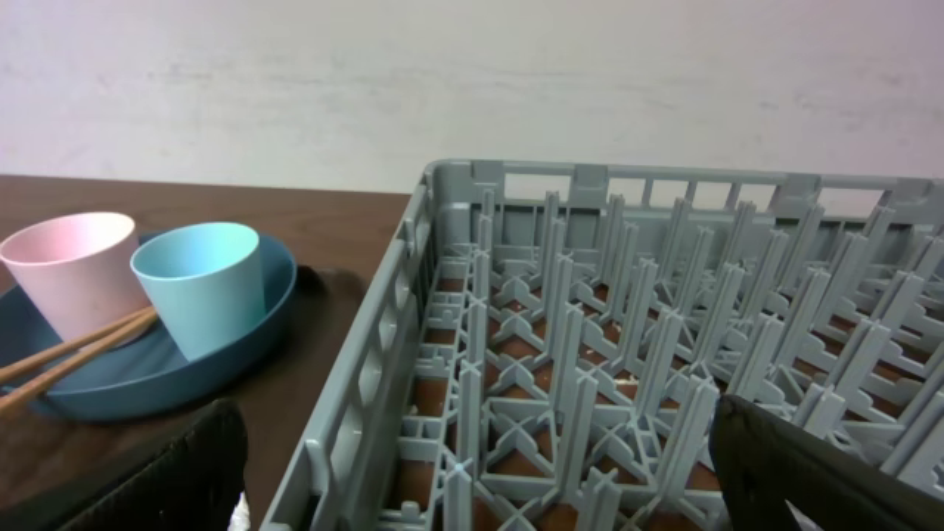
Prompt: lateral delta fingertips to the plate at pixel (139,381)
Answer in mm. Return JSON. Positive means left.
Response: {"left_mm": 187}

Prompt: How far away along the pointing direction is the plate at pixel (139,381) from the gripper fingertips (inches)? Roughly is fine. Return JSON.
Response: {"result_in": 6}

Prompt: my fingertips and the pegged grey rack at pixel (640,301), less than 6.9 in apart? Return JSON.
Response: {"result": false}

